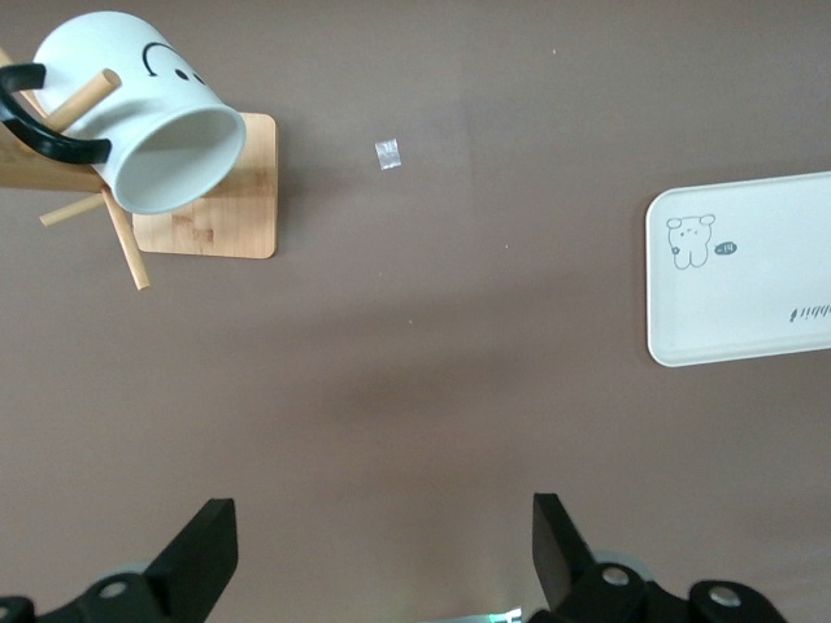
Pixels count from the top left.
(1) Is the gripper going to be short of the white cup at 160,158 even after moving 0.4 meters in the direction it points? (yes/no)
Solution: no
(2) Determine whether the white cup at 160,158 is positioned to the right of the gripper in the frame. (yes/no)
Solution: no
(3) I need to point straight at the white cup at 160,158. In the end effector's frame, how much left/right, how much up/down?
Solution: 0.160 meters left; 0.151 meters up
